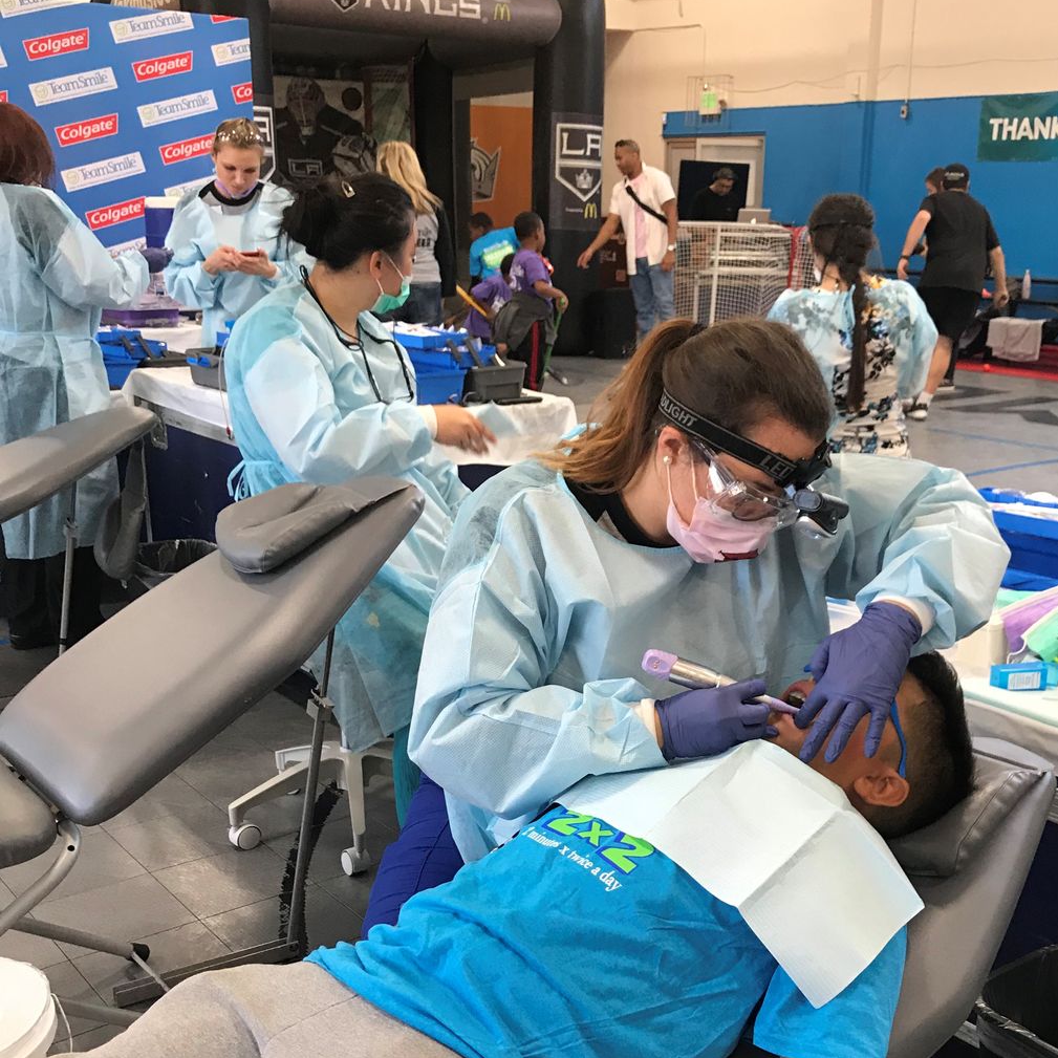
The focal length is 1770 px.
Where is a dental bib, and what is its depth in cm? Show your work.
Pixel: (769, 856)
Edge pixels: (601, 775), (893, 936)
Size in the image = sqrt((893 - 601)^2 + (936 - 775)^2) = 333 px
Real size: about 33.8 cm
Depth = focal length * real size / size in the image = 1770 * 33.8 / 333 = 179.7 cm
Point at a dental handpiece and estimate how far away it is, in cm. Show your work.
Pixel: (700, 676)
Edge pixels: (643, 657), (794, 710)
Size in the image = sqrt((794 - 643)^2 + (710 - 657)^2) = 160 px
Real size: about 17.8 cm
Depth = focal length * real size / size in the image = 1770 * 17.8 / 160 = 196.9 cm
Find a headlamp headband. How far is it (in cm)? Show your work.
Pixel: (765, 461)
Edge pixels: (660, 400), (846, 511)
Size in the image = sqrt((846 - 660)^2 + (511 - 400)^2) = 217 px
Real size: about 24.8 cm
Depth = focal length * real size / size in the image = 1770 * 24.8 / 217 = 202.3 cm
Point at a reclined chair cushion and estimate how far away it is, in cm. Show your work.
Pixel: (293, 520)
Edge pixels: (218, 548), (398, 480)
Size in the image = sqrt((398 - 218)^2 + (548 - 480)^2) = 192 px
Real size: about 23.7 cm
Depth = focal length * real size / size in the image = 1770 * 23.7 / 192 = 218.5 cm
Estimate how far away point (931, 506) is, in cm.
230.7
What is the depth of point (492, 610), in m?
2.010
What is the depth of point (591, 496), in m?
2.107
